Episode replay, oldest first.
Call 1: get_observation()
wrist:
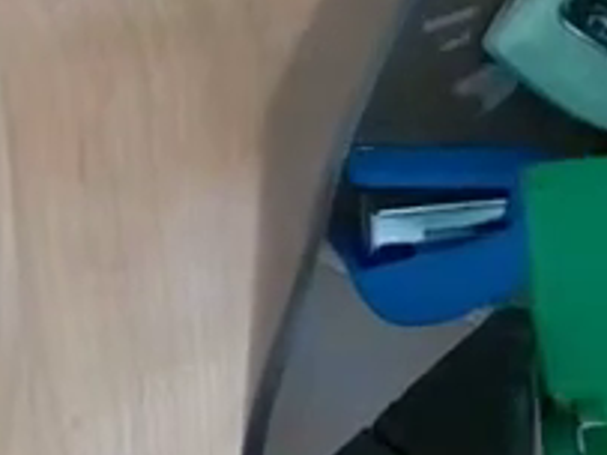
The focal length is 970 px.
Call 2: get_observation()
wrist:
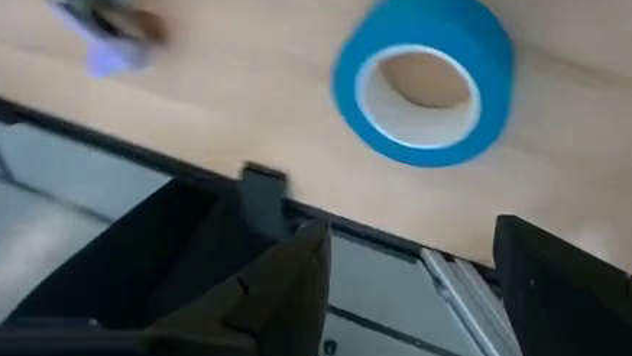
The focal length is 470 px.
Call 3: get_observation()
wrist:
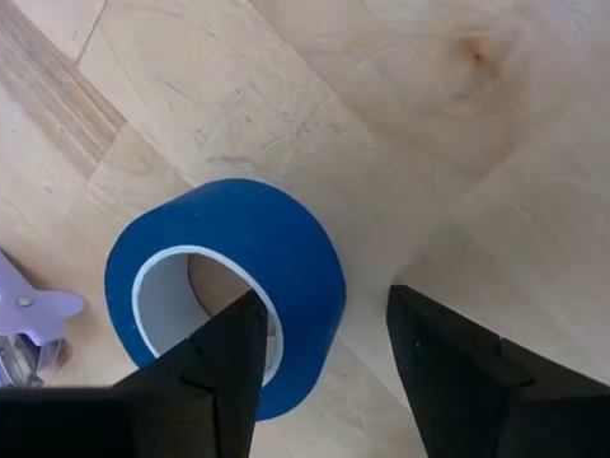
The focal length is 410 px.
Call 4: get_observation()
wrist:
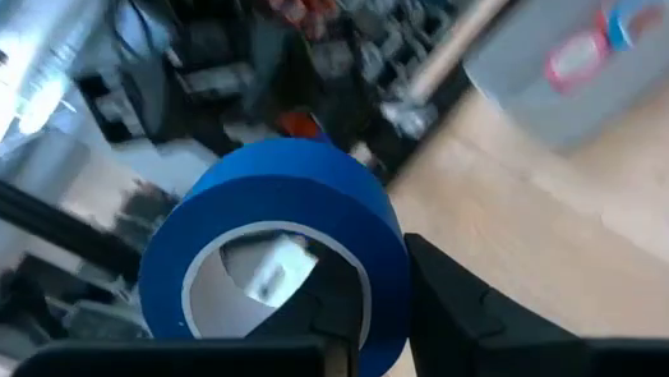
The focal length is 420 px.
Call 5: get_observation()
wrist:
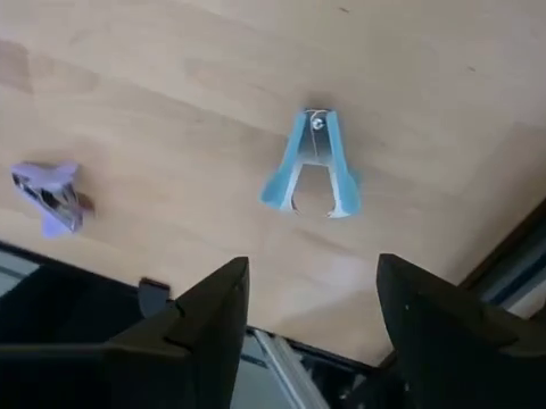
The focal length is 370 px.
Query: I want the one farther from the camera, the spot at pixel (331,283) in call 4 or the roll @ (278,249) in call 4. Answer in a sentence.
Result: Of the spot at pixel (331,283) in call 4 and the roll @ (278,249) in call 4, the one farther from the camera is the roll @ (278,249) in call 4.
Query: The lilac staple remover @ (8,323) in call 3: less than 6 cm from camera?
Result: no
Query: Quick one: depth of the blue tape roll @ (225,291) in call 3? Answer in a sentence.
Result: The z-distance from the camera to the blue tape roll @ (225,291) in call 3 is 12.0 cm.
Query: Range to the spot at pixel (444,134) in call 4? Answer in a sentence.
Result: The distance from the camera to the spot at pixel (444,134) in call 4 comes out to 57.9 cm.
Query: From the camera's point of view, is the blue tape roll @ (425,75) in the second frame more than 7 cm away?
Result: yes
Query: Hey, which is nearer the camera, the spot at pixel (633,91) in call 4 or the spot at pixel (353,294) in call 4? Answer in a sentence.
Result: Comparing how far the spot at pixel (633,91) in call 4 and the spot at pixel (353,294) in call 4 are from the camera, the nearer is the spot at pixel (353,294) in call 4.
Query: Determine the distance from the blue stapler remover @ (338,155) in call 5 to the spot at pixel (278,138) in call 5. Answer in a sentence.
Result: The blue stapler remover @ (338,155) in call 5 and the spot at pixel (278,138) in call 5 sit about 3.9 cm from each other.
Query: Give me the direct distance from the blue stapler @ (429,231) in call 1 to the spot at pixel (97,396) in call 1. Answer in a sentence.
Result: From the blue stapler @ (429,231) in call 1 to the spot at pixel (97,396) in call 1 it is 6.1 cm.
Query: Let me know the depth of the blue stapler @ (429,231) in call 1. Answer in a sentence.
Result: The distance between the lens and the blue stapler @ (429,231) in call 1 is 14.4 cm.
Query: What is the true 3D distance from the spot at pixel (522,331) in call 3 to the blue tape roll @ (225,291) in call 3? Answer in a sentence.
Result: The spot at pixel (522,331) in call 3 and the blue tape roll @ (225,291) in call 3 sit about 7.8 cm from each other.
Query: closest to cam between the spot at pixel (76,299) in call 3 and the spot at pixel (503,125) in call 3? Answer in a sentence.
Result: Depth-wise, of the spot at pixel (76,299) in call 3 and the spot at pixel (503,125) in call 3, the nearer is the spot at pixel (503,125) in call 3.
